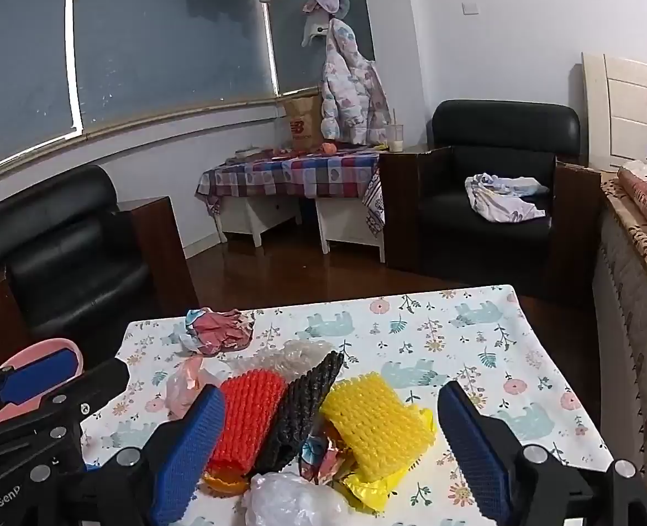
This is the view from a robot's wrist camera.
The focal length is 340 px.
Checking: how far is the white plastic bag near (293,518) from my camera right now? Answer in cm. No need to be exact. Just the number. Write "missing" for anything that's not in the picture.
14
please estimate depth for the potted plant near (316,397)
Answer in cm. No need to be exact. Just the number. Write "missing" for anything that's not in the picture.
missing
